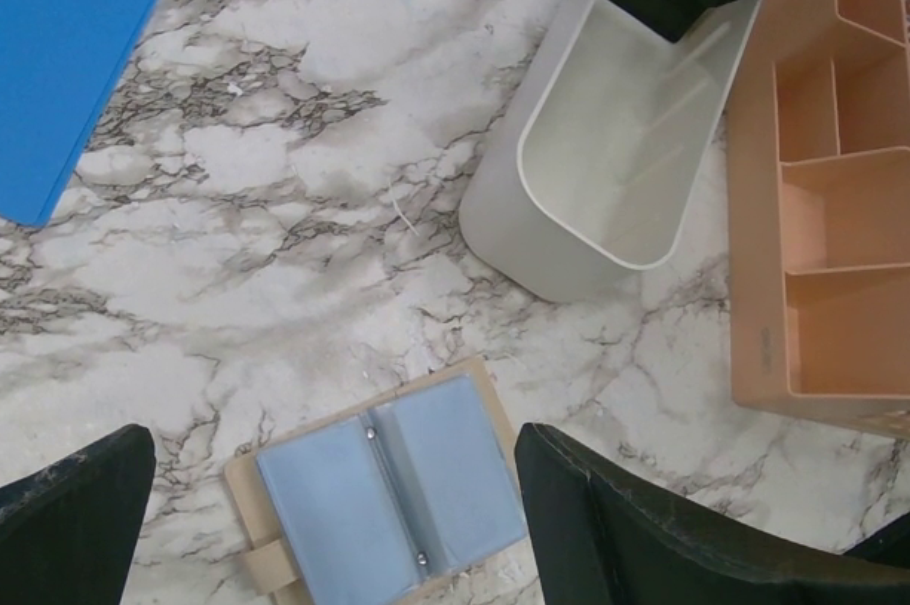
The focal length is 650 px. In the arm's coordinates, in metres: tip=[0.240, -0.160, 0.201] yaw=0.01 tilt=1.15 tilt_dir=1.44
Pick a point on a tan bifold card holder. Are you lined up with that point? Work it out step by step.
Tan bifold card holder: pixel (269, 561)
Where the gripper would land if lowered vertically: (242, 486)
Offset right in the image ≈ 0.013 m
Offset up in the image ≈ -0.035 m
Image right, in the arm's axes = (cos(yaw), sin(yaw)) = (cos(0.01), sin(0.01)) = (1.000, 0.010)
Image up, in the arm's axes = (-sin(yaw), cos(yaw)) = (-0.010, 1.000)
Move = offset right * image right + offset up * image up = 0.013 * (1.000, 0.010) + (-0.035) * (-0.010, 1.000) = (0.013, -0.035) m
Goal = tip + move = (0.240, -0.160) + (0.013, -0.035) = (0.253, -0.195) m
Distance to move = sqrt(0.013^2 + (-0.035)^2) = 0.037 m
Lined up (within 0.02 m)? 0.037 >= 0.02, so no
